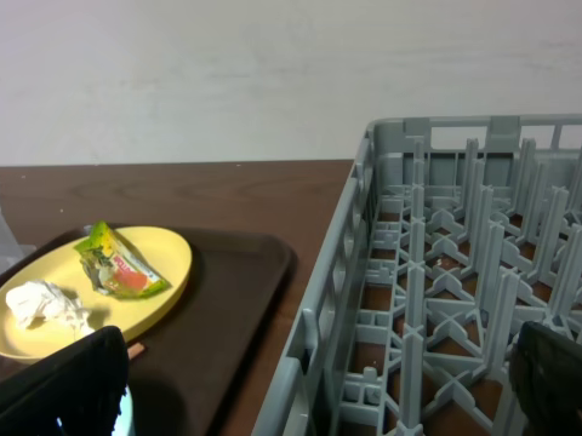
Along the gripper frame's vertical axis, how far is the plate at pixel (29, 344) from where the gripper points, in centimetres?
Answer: down: 16.6cm
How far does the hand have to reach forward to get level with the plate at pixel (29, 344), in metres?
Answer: 0.183m
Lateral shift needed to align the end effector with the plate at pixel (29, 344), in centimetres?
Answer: left: 24.3cm
